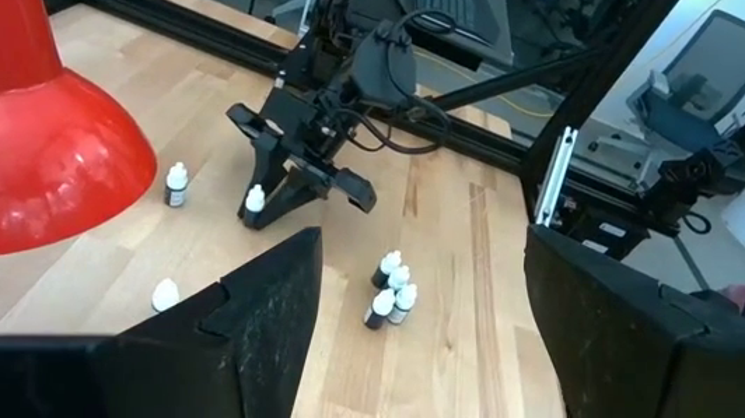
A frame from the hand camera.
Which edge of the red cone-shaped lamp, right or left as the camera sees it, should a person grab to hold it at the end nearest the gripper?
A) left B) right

B

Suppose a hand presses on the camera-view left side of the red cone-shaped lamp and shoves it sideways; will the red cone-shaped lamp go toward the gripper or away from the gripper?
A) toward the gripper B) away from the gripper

A

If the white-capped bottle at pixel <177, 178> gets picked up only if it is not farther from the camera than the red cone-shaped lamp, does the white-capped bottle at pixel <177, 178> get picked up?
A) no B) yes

A

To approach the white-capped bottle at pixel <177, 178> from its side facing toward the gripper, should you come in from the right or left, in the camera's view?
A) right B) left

A

